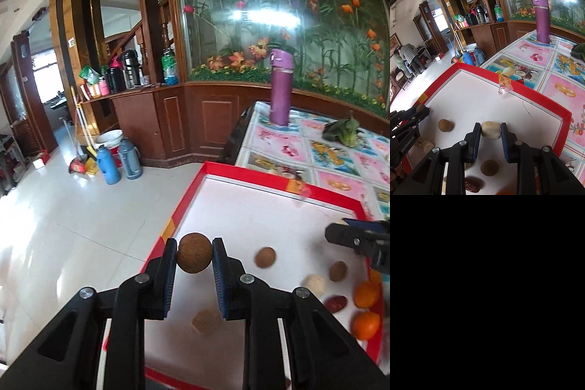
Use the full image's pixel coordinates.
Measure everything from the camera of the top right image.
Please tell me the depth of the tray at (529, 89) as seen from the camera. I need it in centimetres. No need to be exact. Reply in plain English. Roughly 13 cm.
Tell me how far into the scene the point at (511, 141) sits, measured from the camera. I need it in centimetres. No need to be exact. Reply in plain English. It's about 8 cm away.
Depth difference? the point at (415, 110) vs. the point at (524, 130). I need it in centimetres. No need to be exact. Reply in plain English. 3 cm behind.
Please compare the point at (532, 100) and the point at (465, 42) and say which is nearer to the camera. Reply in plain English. I'd say the point at (532, 100).
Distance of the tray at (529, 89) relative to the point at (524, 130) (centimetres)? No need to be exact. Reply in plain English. About 6 cm.
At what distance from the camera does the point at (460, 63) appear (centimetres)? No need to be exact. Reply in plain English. The camera is 20 cm from the point at (460, 63).
